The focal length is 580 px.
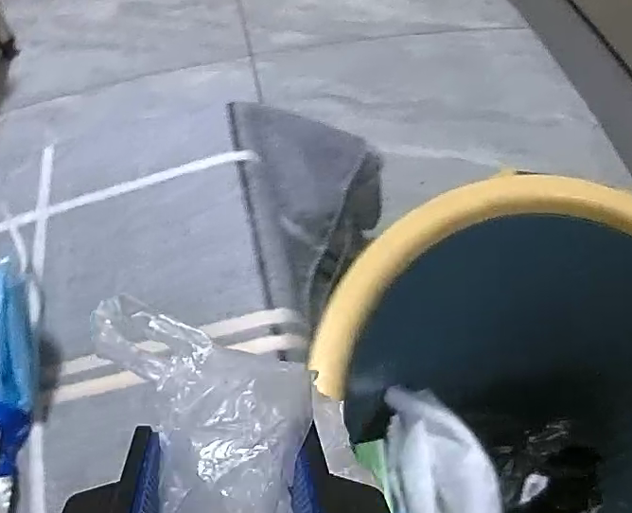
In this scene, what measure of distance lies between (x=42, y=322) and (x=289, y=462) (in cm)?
25.0

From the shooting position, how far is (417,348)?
37.2 cm

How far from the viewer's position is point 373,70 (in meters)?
0.777

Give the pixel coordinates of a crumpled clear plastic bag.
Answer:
(226, 459)

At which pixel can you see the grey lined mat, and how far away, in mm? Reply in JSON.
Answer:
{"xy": [131, 240], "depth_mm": 333}

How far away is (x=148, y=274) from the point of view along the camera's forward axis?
319 millimetres

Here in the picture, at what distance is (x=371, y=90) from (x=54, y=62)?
0.509 metres

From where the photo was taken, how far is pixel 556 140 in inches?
27.41

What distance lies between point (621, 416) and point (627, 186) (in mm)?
389

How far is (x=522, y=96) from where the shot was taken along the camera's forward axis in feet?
2.440

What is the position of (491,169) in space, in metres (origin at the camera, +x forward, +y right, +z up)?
(0.668, 0.210, 0.104)

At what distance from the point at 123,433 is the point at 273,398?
0.606ft

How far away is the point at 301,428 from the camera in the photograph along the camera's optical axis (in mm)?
108

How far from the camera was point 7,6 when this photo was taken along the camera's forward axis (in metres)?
0.987

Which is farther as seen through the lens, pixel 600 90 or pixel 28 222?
pixel 600 90

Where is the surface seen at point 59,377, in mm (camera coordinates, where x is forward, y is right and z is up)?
(285, -136, -64)

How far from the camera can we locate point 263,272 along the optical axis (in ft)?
1.032

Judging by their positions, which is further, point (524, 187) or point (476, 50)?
point (476, 50)

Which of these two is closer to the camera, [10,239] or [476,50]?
[10,239]
